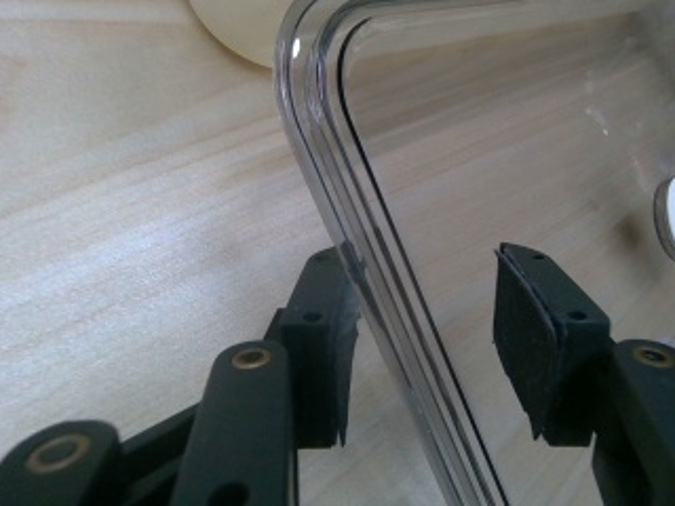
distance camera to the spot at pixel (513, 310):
85 millimeters
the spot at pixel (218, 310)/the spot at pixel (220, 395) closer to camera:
the spot at pixel (220, 395)
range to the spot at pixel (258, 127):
134 millimeters
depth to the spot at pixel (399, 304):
81 millimeters
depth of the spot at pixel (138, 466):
62 millimeters
